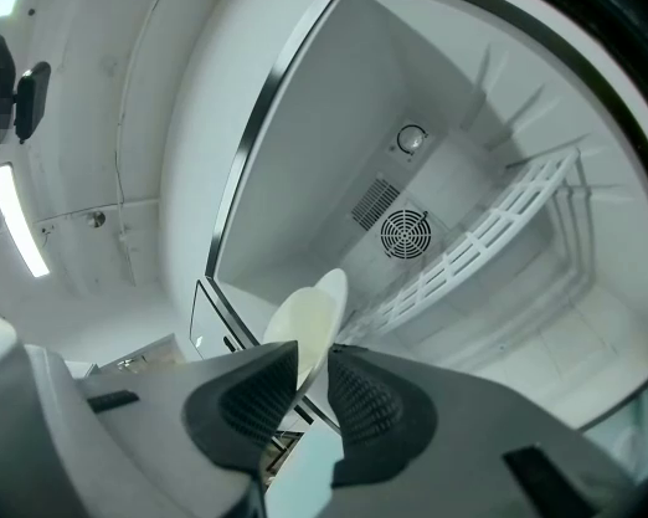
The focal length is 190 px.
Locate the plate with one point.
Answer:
(314, 314)

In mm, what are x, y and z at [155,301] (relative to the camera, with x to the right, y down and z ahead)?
(-2744, 730, 2393)

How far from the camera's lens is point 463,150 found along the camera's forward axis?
0.217m

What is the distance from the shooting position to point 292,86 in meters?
0.115

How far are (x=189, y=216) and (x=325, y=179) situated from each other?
1.511m

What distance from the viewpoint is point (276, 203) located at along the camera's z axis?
22.4 cm

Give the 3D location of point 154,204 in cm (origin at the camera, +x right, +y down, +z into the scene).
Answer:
(-202.1, -64.1, 169.8)

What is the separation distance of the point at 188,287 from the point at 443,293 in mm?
2235

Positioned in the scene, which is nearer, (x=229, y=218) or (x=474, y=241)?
(x=474, y=241)

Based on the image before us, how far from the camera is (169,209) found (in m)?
1.529

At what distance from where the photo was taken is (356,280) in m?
0.378

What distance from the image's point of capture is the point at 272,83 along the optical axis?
0.383 ft

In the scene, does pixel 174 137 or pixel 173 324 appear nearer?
pixel 174 137

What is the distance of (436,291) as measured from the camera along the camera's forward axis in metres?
0.145

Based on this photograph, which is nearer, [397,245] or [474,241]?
[474,241]

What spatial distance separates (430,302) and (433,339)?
252mm

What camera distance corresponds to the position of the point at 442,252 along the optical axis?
0.706 feet

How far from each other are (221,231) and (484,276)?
1.301ft
